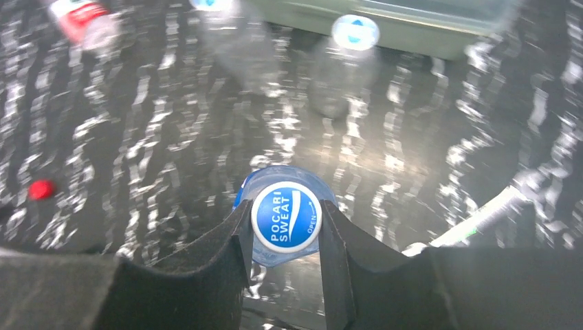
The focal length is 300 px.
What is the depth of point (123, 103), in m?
0.51
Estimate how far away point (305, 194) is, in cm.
13.1
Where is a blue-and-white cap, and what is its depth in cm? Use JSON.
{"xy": [286, 210], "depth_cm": 12.9}
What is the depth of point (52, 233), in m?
0.51
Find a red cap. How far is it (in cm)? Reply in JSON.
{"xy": [41, 190], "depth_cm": 50.2}
